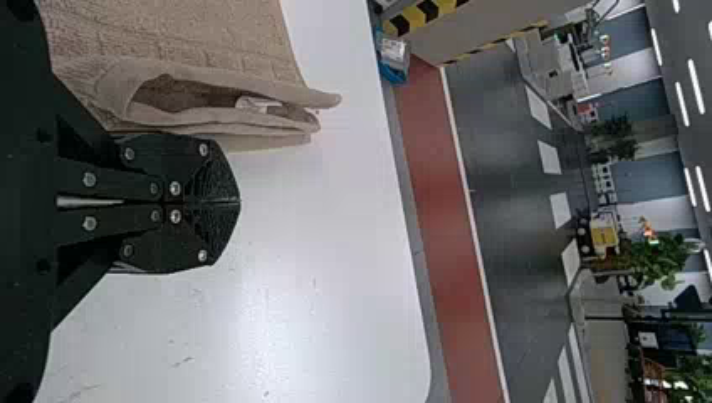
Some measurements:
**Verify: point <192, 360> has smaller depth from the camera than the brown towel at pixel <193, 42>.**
yes

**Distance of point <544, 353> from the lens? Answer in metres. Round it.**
About 4.0 metres.

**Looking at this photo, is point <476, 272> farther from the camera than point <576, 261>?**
no

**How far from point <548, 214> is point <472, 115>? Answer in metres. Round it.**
That's roughly 3.1 metres.

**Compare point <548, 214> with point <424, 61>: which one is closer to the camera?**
The nearer one is point <424, 61>.

